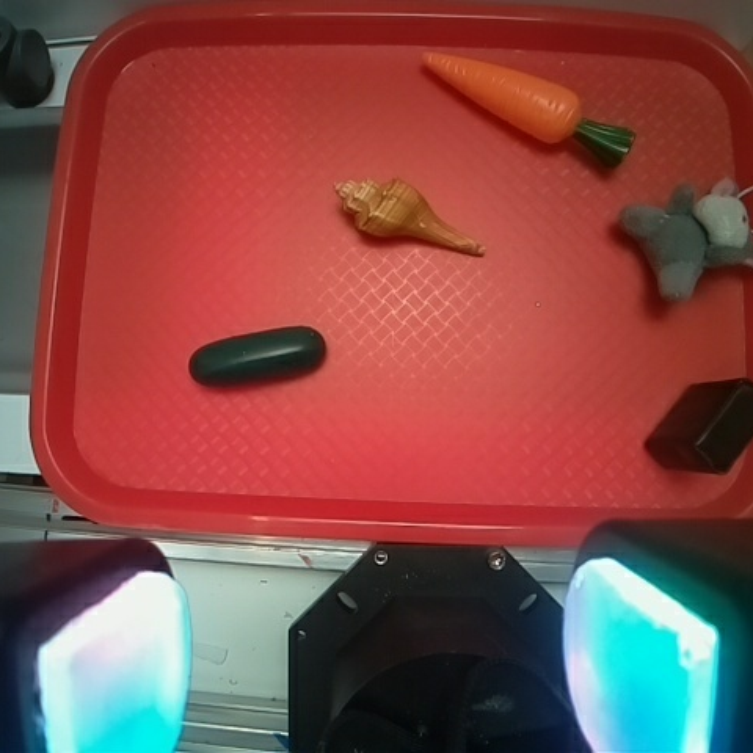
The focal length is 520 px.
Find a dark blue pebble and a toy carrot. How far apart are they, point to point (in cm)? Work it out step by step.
Dark blue pebble: pixel (259, 358), depth ≈ 26.9 cm
Toy carrot: pixel (512, 94), depth ≈ 27.9 cm
Offset in the image plane ≈ 20.1 cm
Depth offset = 27.9 − 26.9 = 1.0 cm
Straight-line distance = √(offset in the image plane² + depth offset²) = √(20.1² + 1.0²) = 20.1 cm
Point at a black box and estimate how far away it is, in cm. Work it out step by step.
Position in the image: (712, 424)
Edge pixels: (677, 469), (746, 378)
Apparent span = √((746 − 677)² + (469 − 378)²) = 114 px
Actual span ≈ 5.6 cm
Depth = focal length × actual span ÷ apparent span = 520 × 5.6 ÷ 114 = 25.5 cm
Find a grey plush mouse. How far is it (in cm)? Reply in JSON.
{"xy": [692, 234], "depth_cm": 26.1}
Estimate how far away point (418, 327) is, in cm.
28.5
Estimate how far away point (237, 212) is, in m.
0.290
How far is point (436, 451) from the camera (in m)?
0.280
